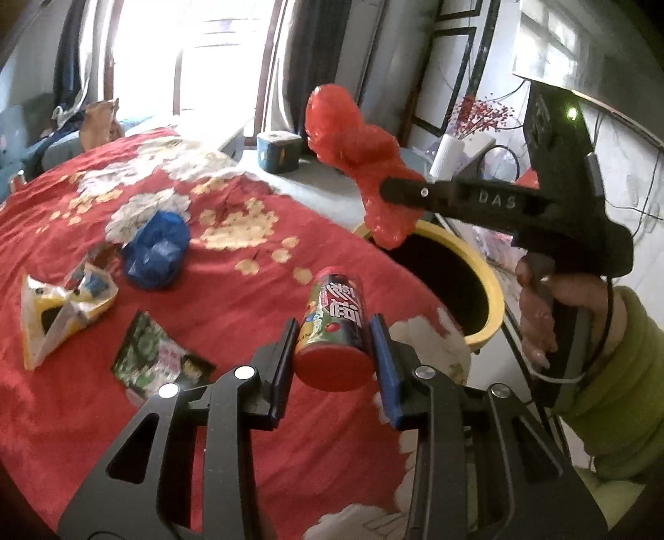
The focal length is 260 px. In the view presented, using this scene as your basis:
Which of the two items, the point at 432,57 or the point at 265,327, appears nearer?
the point at 265,327

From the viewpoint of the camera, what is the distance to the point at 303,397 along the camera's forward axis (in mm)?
137

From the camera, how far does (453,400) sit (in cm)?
5.9

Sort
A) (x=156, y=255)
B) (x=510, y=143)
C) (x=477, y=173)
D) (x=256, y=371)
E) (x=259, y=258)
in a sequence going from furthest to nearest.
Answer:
(x=477, y=173) → (x=510, y=143) → (x=259, y=258) → (x=156, y=255) → (x=256, y=371)

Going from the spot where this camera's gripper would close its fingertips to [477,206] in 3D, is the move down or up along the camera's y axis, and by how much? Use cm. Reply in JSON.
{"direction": "up", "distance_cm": 6.5}

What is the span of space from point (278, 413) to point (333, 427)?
78 mm

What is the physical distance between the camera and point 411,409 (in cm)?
6.2

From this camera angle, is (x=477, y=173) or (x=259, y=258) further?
(x=477, y=173)

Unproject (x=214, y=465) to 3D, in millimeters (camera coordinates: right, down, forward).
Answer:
(-25, 43, 38)

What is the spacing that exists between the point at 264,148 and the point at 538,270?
68.48 inches

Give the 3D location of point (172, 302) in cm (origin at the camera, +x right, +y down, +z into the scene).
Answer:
(-12.0, 2.8, 16.6)

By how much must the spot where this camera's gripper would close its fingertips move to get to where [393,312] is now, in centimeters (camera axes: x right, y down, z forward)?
(4.9, 0.3, 6.5)

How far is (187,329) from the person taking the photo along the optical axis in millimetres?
154

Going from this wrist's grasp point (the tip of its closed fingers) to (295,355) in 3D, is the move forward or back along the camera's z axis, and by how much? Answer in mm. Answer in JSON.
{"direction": "back", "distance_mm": 41}

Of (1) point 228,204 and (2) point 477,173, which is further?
(2) point 477,173

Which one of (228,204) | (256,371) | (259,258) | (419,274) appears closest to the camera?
(256,371)

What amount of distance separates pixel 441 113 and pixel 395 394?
1.688 m

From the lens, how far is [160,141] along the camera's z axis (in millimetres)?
396

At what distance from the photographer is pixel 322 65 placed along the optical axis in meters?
1.416

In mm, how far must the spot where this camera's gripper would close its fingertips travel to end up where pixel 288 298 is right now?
72

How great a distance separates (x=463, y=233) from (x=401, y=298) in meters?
0.549

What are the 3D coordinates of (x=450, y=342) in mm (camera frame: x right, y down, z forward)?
(101, 66, 193)

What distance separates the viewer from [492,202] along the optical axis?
0.347 feet

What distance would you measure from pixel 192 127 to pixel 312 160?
3.571 feet

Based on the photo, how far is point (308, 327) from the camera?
10.0cm

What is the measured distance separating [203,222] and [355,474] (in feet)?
0.853

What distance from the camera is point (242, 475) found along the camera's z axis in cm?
3.8
